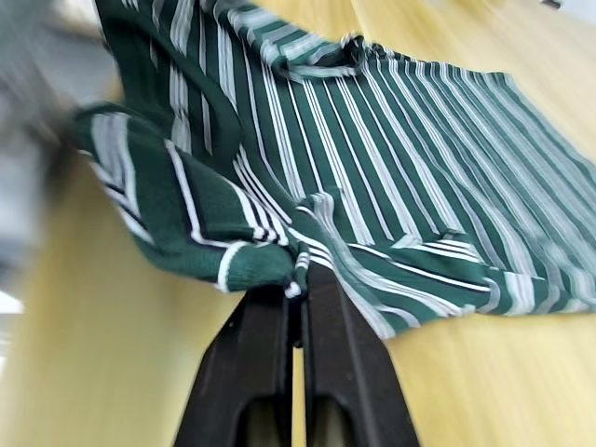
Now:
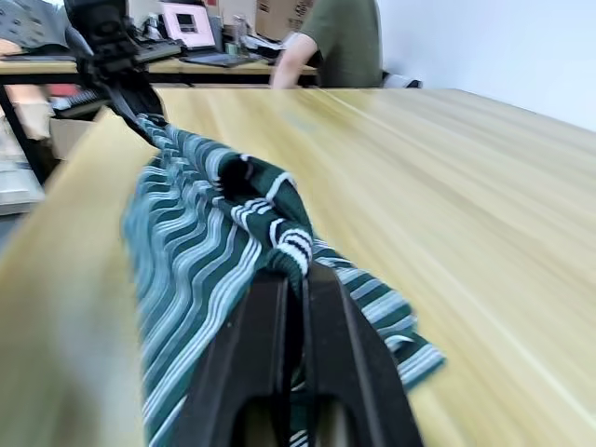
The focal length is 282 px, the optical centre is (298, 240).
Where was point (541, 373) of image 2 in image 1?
out of view
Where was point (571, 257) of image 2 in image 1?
out of view
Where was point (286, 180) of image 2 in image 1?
moved
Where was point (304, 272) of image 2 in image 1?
on the gripper
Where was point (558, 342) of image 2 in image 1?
out of view
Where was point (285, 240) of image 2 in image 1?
moved
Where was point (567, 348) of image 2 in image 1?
out of view
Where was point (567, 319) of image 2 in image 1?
out of view
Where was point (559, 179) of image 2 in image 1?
out of view
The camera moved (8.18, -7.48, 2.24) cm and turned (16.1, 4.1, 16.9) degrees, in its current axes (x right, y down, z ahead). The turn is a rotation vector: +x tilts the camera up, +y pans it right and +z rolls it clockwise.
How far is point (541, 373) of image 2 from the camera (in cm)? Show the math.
Same point in image 1: out of view, so can't triangulate
Estimated depth ~ 18.7 cm
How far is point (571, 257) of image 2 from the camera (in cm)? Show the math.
Same point in image 1: out of view, so can't triangulate
Estimated depth ~ 28.9 cm
